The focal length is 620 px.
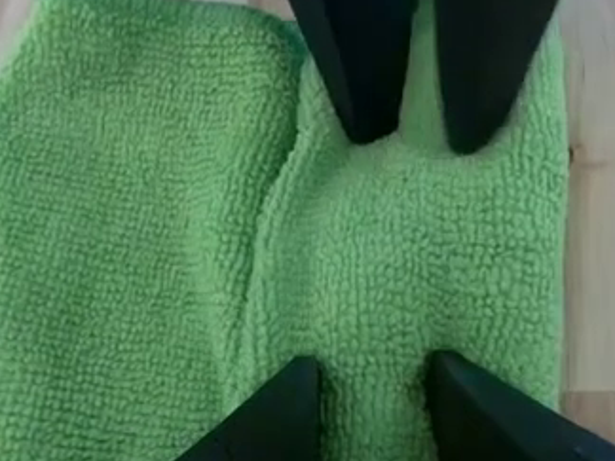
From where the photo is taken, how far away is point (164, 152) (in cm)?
13.0

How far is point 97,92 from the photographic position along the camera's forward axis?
0.136 meters

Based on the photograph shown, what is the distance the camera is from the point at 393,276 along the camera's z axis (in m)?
0.102

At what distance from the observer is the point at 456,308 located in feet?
0.323

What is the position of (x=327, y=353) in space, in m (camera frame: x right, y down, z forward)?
(0.003, 0.021, 0.101)

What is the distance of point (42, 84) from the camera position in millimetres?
136

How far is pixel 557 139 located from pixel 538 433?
0.052 meters

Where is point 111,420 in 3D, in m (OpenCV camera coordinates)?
(-0.037, 0.036, 0.113)

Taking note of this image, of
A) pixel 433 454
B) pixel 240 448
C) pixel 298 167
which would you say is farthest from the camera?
pixel 298 167

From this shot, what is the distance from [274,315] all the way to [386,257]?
0.87 inches

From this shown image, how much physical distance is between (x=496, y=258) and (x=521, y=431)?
1.30 inches

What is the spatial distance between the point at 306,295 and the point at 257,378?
0.055ft

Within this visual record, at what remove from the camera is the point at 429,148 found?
0.364 feet

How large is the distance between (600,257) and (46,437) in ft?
0.337

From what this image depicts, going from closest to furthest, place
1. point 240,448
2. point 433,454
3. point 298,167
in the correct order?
point 240,448 → point 433,454 → point 298,167

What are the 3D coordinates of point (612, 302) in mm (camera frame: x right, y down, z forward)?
(49, 12, 97)

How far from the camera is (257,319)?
0.108 m

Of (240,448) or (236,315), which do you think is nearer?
(240,448)

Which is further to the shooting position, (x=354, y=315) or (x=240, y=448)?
(x=354, y=315)

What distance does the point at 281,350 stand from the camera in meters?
0.105

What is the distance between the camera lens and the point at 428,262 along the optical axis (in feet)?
0.332

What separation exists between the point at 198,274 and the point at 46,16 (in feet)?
0.222

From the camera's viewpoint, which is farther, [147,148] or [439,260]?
[147,148]
